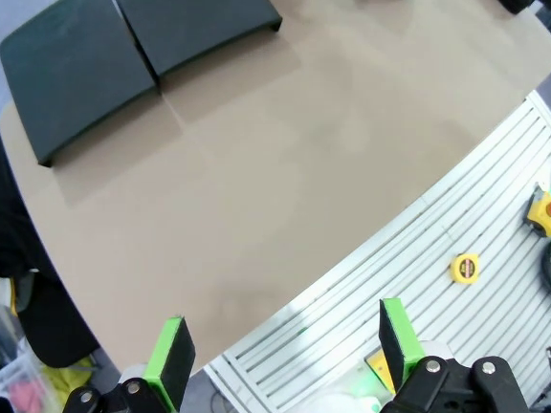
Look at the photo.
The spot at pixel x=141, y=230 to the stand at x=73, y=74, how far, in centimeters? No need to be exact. 26 centimeters
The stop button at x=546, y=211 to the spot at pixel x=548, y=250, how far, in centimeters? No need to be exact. 10 centimeters
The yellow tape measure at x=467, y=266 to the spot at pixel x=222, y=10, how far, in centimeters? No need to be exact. 64 centimeters
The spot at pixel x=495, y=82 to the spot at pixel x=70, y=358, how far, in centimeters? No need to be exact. 137 centimeters
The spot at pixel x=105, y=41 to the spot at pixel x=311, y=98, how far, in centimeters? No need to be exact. 34 centimeters
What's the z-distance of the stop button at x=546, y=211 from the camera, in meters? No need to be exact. 0.60 meters
